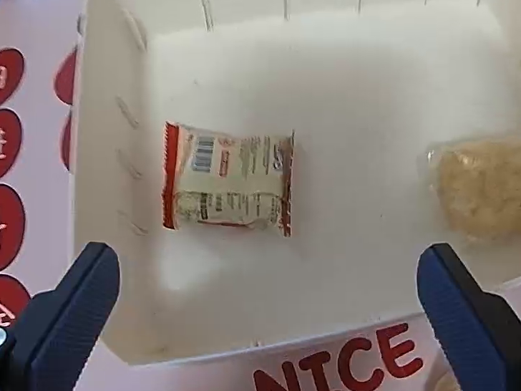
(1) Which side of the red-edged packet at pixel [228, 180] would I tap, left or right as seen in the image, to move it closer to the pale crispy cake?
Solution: left
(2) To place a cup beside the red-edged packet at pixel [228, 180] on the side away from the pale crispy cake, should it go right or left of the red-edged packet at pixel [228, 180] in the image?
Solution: left
